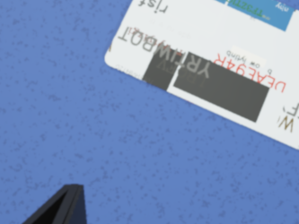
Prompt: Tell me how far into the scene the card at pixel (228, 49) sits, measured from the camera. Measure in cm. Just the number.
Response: 19.7

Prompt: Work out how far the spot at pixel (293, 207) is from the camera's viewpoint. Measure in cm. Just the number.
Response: 18.7

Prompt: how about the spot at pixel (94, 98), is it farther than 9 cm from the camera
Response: yes

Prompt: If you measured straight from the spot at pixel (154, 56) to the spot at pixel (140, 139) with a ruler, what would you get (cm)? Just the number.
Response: 3.3

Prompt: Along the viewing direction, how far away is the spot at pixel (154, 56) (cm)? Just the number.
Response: 19.6

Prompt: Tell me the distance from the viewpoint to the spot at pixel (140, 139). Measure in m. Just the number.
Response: 0.191

